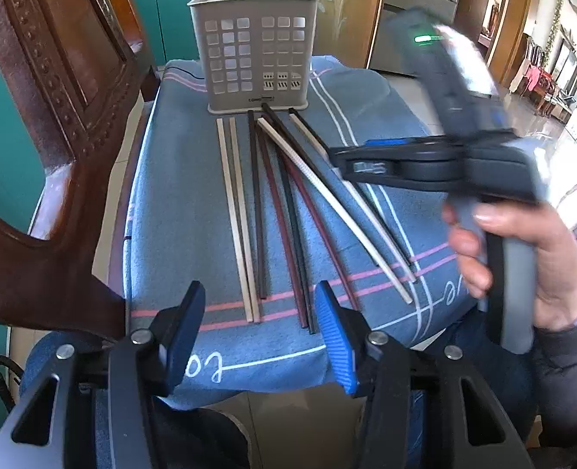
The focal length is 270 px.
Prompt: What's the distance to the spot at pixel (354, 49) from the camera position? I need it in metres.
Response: It's about 0.886 metres away.

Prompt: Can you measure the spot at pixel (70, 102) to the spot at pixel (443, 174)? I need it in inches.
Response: Roughly 8.7 inches.

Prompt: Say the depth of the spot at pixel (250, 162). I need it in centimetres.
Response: Roughly 26.2 centimetres from the viewpoint.

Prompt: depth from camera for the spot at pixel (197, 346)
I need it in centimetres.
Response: Maybe 14.8 centimetres.

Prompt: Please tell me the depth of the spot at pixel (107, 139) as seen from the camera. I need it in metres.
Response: I'd estimate 0.151 metres.

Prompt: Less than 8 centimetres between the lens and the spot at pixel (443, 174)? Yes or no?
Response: no

